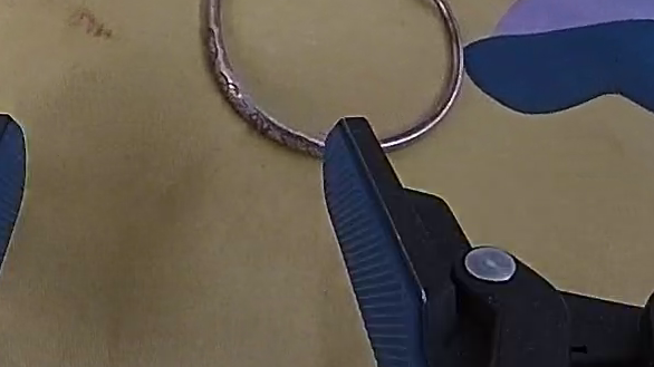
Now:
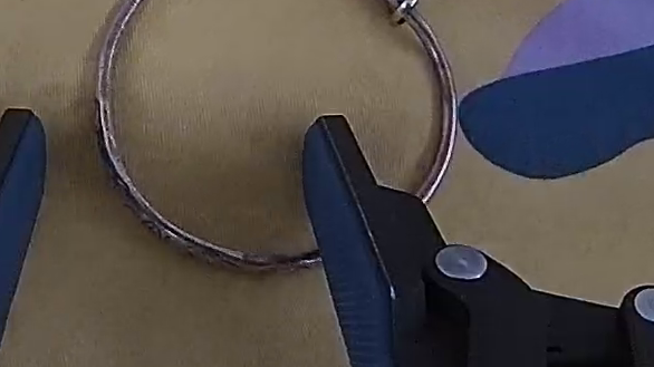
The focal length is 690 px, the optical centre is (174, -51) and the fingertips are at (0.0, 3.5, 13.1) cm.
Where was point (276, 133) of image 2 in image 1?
[336, 60]
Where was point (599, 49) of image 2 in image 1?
[567, 22]
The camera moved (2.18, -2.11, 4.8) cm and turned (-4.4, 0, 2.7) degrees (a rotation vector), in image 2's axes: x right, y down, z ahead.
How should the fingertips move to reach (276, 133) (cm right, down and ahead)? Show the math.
Same point in image 1: (336, 60)
Lens distortion: small
With the camera's turn undone = (336, 60) rotated by (4.4, 0, -2.7) degrees = (338, -1)
Shift in y = -1 − 133 = -134 px
Pixels from centre = -1 − (-51) = 50 px
Depth = (focal length × move down − pixels from centre × move ahead) / shift = (690 × (-2.11) − 50 × 4.8) / (-134) = (-1455.9 − 240) / (-134) = -1695.9 / (-134) = 12.7 cm
Right of the camera ≈ 2.0 cm
Down from the camera ≈ 3.5 cm
From the fingertips = (right, down, depth) − fingertips = (2.0, 3.5, 12.7) − (0.0, 3.5, 13.1) = (2.0, 0.0, -0.4) cm
Would closing now pinch that exact spot? yes
